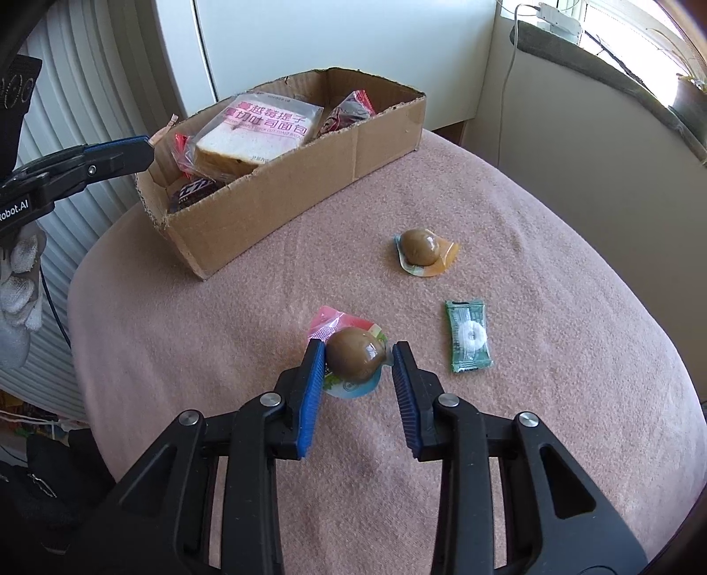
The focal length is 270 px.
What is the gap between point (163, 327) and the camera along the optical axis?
0.506ft

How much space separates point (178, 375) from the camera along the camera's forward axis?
0.137 metres

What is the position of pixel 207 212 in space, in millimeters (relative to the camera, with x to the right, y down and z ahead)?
(-86, -39, 138)

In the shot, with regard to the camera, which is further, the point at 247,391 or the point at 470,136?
the point at 470,136

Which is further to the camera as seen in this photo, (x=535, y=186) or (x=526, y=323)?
(x=535, y=186)

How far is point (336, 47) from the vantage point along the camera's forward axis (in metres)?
0.272

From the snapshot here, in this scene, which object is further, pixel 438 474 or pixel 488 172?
pixel 488 172

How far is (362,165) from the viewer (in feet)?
0.708

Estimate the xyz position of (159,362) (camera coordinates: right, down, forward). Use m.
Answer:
(-0.130, 0.055, 0.140)

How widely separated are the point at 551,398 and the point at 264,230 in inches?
8.98

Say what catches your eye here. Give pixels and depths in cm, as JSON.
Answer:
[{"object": "packed brown egg", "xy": [354, 361], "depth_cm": 10.8}, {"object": "round table", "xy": [553, 221], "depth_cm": 20.5}, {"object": "green candy packet", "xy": [469, 336], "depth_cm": 14.6}]

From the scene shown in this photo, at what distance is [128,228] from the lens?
8.31 inches

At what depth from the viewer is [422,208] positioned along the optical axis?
8.21 inches

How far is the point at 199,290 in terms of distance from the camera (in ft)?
0.562

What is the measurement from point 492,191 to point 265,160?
0.196 metres

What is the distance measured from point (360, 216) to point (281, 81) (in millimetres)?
221

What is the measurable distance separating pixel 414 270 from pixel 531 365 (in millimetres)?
101

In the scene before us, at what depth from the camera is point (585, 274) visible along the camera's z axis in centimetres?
17.3
